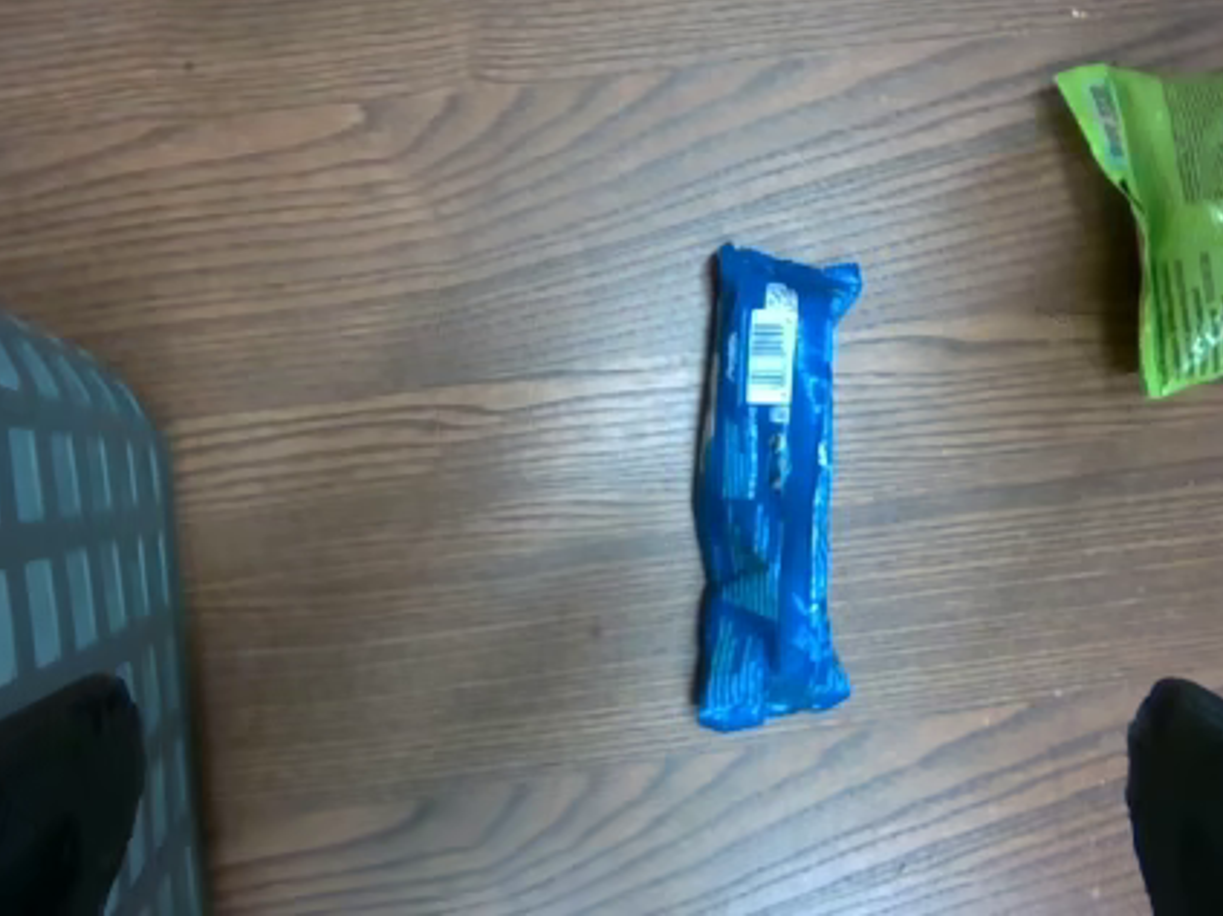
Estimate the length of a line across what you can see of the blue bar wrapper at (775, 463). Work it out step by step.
True size ≈ 18.1 cm
Endpoints: (768, 716), (781, 260)
Size in the image = √((781 − 768)² + (716 − 260)²) = 456 px
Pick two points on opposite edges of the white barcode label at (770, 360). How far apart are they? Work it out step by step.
True size ≈ 3.7 cm
Endpoints: (767, 402), (774, 307)
Size in the image = √((774 − 767)² + (402 − 307)²) = 95 px
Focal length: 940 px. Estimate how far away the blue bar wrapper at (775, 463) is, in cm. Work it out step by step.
Depth = focal length × true size ÷ size in the image = 940 × 18.1 ÷ 456 = 37.3 cm
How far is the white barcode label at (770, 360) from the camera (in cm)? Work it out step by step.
Depth = focal length × true size ÷ size in the image = 940 × 3.7 ÷ 95 = 36.6 cm
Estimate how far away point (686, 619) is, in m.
0.387
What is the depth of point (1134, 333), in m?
0.405
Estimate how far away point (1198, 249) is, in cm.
36.6
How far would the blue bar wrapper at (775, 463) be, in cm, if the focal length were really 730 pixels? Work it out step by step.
Depth = focal length × true size ÷ size in the image = 730 × 18.1 ÷ 456 = 29.0 cm
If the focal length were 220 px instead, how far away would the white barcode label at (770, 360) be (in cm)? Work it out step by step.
Depth = focal length × true size ÷ size in the image = 220 × 3.7 ÷ 95 = 8.6 cm
